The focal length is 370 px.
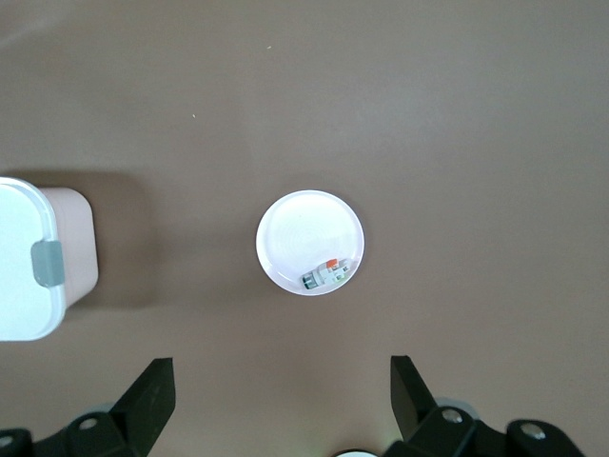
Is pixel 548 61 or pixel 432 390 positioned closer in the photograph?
pixel 548 61

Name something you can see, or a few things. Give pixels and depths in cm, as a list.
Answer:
- pink plate (311, 243): 64.5 cm
- box (33, 258): 50.5 cm

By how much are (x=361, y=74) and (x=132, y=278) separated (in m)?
0.538

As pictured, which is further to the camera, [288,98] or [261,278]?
[261,278]

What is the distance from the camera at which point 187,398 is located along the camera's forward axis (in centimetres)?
71.2

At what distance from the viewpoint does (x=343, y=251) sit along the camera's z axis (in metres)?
0.645

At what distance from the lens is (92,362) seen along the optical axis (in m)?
0.708

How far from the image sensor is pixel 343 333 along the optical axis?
2.219 feet

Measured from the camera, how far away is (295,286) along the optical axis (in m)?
0.651

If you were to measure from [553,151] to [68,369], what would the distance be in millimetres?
968

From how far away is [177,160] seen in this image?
63.3 centimetres

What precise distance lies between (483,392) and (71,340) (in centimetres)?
79.0

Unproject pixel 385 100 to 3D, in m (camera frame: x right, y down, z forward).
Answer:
(0.130, -0.212, 0.602)

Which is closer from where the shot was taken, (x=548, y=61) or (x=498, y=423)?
(x=548, y=61)

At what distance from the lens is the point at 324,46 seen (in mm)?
591

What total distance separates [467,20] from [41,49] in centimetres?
69.9

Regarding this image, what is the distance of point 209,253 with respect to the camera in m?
0.660

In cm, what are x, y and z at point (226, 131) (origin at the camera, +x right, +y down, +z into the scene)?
(-13.5, -16.6, 62.2)
